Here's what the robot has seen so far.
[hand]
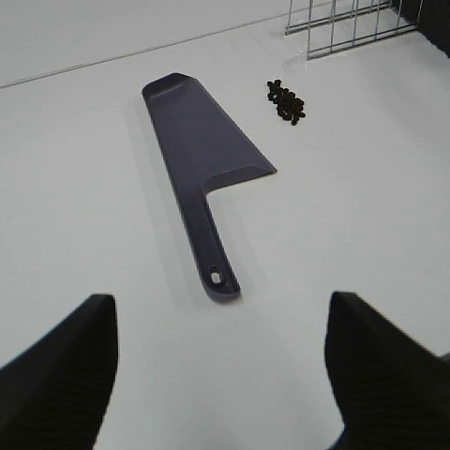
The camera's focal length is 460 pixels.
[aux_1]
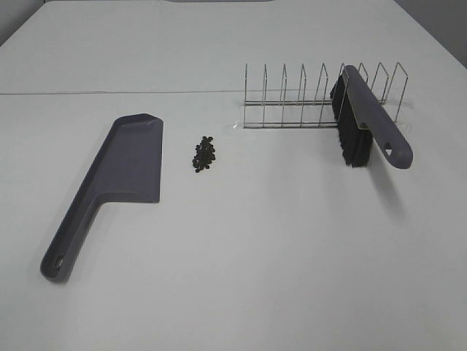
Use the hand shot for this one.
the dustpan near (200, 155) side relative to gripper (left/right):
left
